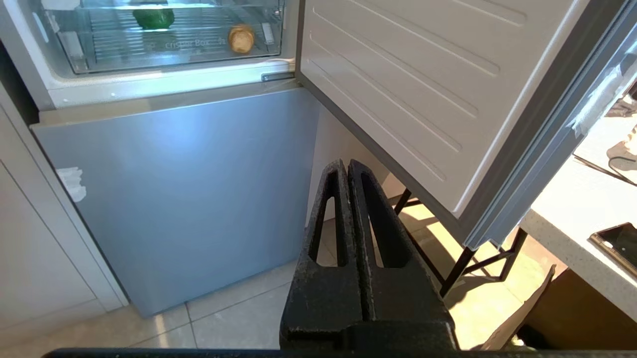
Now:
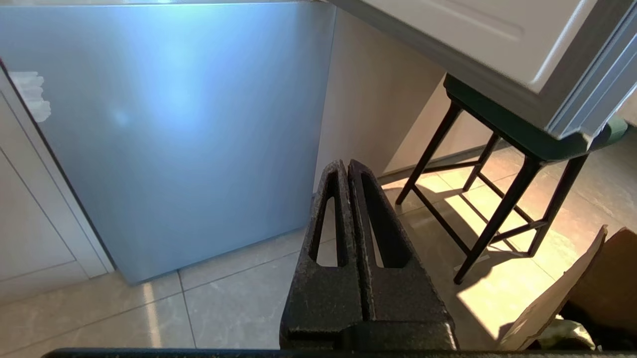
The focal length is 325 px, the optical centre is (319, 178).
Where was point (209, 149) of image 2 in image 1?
[214, 206]
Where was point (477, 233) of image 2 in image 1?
[455, 259]
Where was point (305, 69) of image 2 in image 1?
[296, 137]
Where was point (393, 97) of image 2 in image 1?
hidden
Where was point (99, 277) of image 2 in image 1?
[116, 310]
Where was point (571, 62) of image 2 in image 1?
[475, 207]
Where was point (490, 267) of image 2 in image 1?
[465, 291]
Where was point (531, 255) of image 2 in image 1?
[502, 280]
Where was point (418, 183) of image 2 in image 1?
[403, 211]
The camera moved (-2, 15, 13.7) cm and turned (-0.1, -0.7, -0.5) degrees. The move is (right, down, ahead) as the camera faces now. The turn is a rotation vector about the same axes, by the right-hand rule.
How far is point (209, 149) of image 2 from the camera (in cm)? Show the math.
Same point in image 1: (214, 206)
Lens distortion: small
Without the rotation = (214, 206) rotated by (0.1, 0.7, 0.5) degrees = (218, 204)
Parallax in y = 204 - 149 = 55 px
Pixels from centre = 204 - 178 = 26 px
Depth = (focal length * move down - pixels from centre * move ahead) / parallax = (325 * 15 - 26 * 13.7) / 55 = (4875 - 356.2) / 55 = 4518.8 / 55 = 82.2 cm
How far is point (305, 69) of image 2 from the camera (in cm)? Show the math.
Same point in image 1: (296, 137)
Lens distortion: small
Without the rotation = (296, 137) rotated by (0.1, 0.7, 0.5) degrees = (300, 136)
Parallax in y = 136 - 69 = 67 px
Pixels from centre = 136 - 178 = -42 px
Depth = (focal length * move down - pixels from centre * move ahead) / parallax = (325 * 15 - (-42) * 13.7) / 67 = (4875 - (-575.4)) / 67 = 5450.4 / 67 = 81.3 cm
